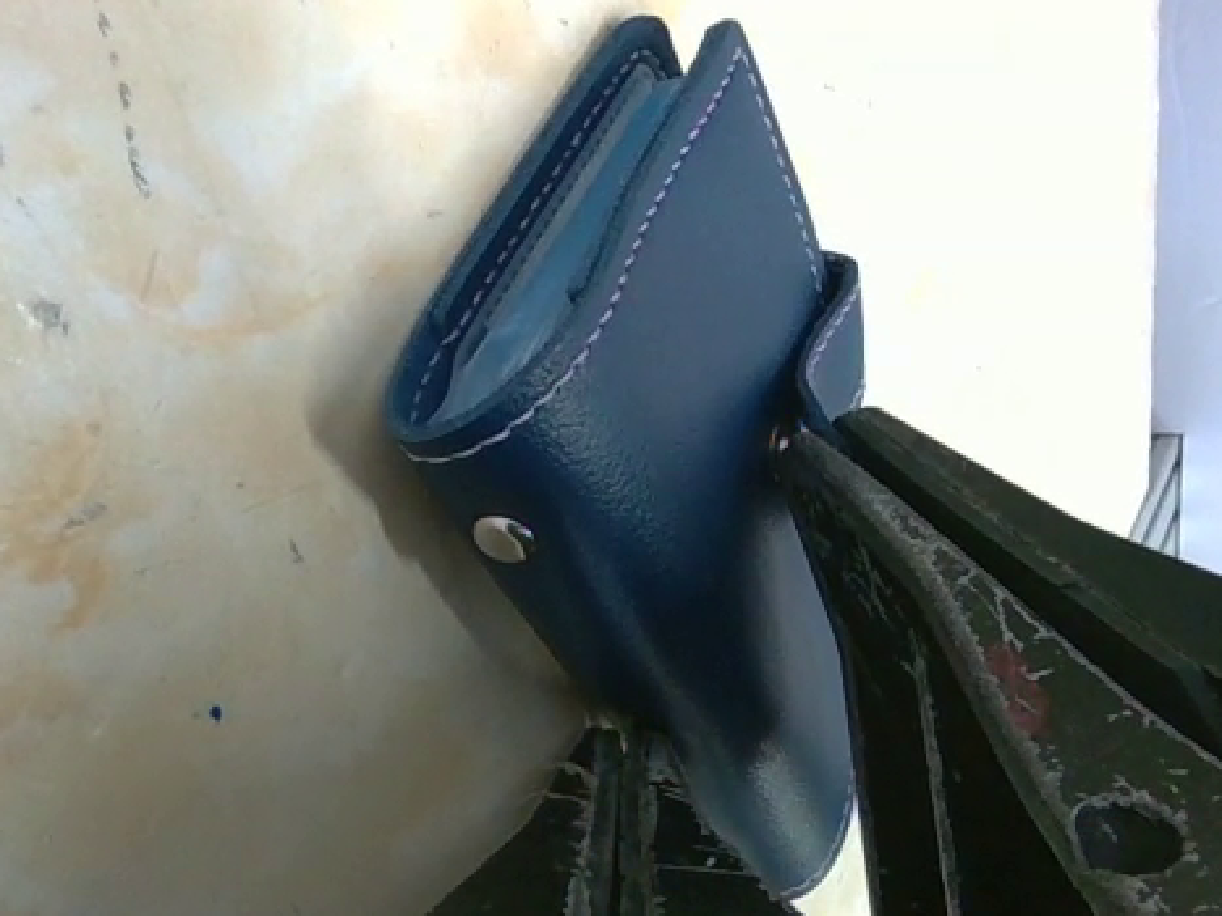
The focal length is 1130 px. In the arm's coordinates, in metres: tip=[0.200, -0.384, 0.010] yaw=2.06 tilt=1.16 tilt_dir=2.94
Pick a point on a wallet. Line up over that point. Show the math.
Wallet: pixel (639, 341)
Going straight down, the gripper lands at: (614, 743)
Gap right in the image: about -0.014 m (measured in the arm's xy plane; from this camera angle, the point appears right of the landing spot)
Gap up in the image: about 0.050 m
Image right, in the arm's axes = (cos(yaw), sin(yaw)) = (cos(2.06), sin(2.06)) = (-0.470, 0.883)
Image up, in the arm's axes = (-sin(yaw), cos(yaw)) = (-0.883, -0.470)
Move = gap right * image right + gap up * image up = -0.014 * (-0.470, 0.883) + 0.050 * (-0.883, -0.470) = (-0.038, -0.036) m
New position = tip + move = (0.200, -0.384) + (-0.038, -0.036) = (0.162, -0.420) m
Distance to move = sqrt((-0.038)^2 + (-0.036)^2) = 0.052 m
Lined up to begin with (within 0.02 m)? 0.052 >= 0.02, so no
